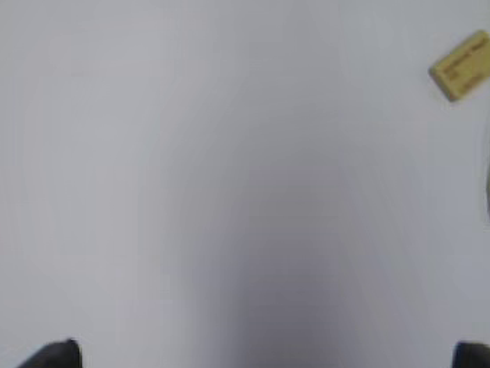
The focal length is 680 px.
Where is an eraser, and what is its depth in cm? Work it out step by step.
Pixel: (476, 59)
Opposite edges: (455, 49), (479, 81)
Size in the image = sqrt((479 - 455)^2 + (81 - 49)^2) = 40 px
True size: about 2.0 cm
Depth = focal length * true size / size in the image = 680 * 2.0 / 40 = 34.0 cm
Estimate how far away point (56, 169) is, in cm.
34.1
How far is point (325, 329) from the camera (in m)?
0.35
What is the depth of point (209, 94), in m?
0.34
